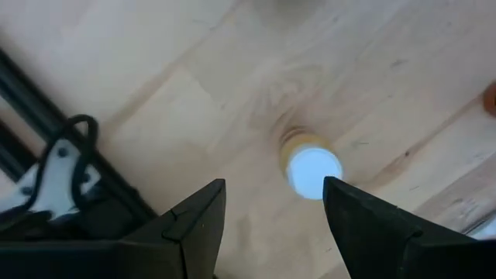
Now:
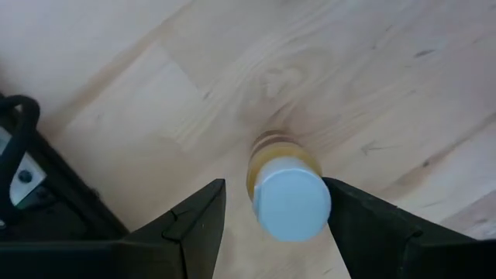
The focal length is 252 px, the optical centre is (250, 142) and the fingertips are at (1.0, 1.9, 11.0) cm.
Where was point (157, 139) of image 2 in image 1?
[186, 144]
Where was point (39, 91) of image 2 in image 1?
[91, 110]
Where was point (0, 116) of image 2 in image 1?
[67, 132]
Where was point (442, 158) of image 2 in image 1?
[420, 148]
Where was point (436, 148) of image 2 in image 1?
[413, 141]
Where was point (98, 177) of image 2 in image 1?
[138, 177]
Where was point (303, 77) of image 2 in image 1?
[300, 88]
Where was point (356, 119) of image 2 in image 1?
[346, 120]
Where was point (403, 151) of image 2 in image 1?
[387, 144]
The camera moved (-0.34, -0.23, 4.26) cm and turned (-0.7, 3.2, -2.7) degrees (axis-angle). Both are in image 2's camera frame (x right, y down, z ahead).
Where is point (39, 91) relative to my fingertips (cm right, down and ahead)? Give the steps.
Same point in image 1: (91, 110)
Lens distortion: small
Corrected for the turn = (91, 110) rotated by (0.7, -3.2, 2.7) degrees = (72, 97)
Disparity in x = 72 − 39 = 33 px
Pixels from centre = 72 − 250 = -178 px
Depth = (focal length × move right − pixels from centre × move ahead) / disparity = (252 × (-0.34) − (-178) × 4.26) / 33 = (-85.68 − (-758.28)) / 33 = 672.6 / 33 = 20.4 cm
Right of the camera ≈ -17.3 cm
Down from the camera ≈ -4.2 cm
From the fingertips = (right, down, depth) − fingertips = (-17.3, -4.2, 20.4) − (1.0, 1.9, 11.0) = (-18.3, -6.1, 9.4) cm
Between the fingers? no
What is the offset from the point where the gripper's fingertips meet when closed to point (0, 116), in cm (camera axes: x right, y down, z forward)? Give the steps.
Same point in image 1: (67, 132)
Lens distortion: small
Corrected for the turn = (67, 132) rotated by (0.7, -3.2, 2.7) degrees = (45, 119)
Disparity in x = 45 − 0 = 45 px
Pixels from centre = 45 − 250 = -205 px
Depth = (focal length × move right − pixels from centre × move ahead) / disparity = (252 × (-0.34) − (-205) × 4.26) / 45 = (-85.68 − (-873.3)) / 45 = 787.62 / 45 = 17.5 cm
Right of the camera ≈ -17.6 cm
Down from the camera ≈ -1.8 cm
From the fingertips = (right, down, depth) − fingertips = (-17.6, -1.8, 17.5) − (1.0, 1.9, 11.0) = (-18.6, -3.7, 6.5) cm
Between the fingers? no
